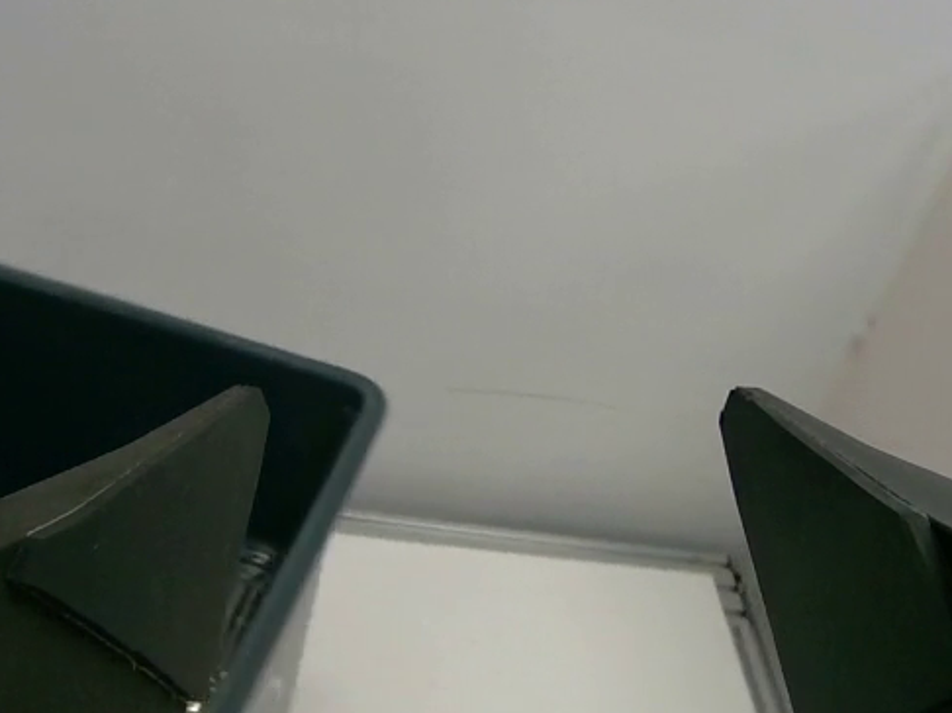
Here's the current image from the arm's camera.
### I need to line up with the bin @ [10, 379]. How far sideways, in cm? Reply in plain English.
To be in line with the bin @ [10, 379], the fingertips should slide 26.5 centimetres to the left.

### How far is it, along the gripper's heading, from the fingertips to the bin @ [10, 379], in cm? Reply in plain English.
Moving straight along its axis, the tool tip reaches the level of the bin @ [10, 379] after 15.7 centimetres.

